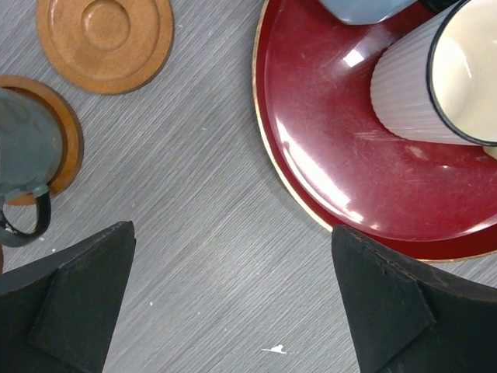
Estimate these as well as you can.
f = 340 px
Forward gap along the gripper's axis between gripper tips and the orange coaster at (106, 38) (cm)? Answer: 18.6 centimeters.
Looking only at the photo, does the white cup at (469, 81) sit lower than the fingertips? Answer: Nope.
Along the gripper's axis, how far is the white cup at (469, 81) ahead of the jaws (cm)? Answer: 15.0 centimeters.
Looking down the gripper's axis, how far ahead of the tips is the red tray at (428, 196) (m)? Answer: 0.100 meters.
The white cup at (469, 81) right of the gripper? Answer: Yep.
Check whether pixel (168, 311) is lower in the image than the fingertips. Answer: Yep.
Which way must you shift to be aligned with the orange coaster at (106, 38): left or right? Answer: Left.
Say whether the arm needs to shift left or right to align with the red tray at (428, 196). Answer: Right.
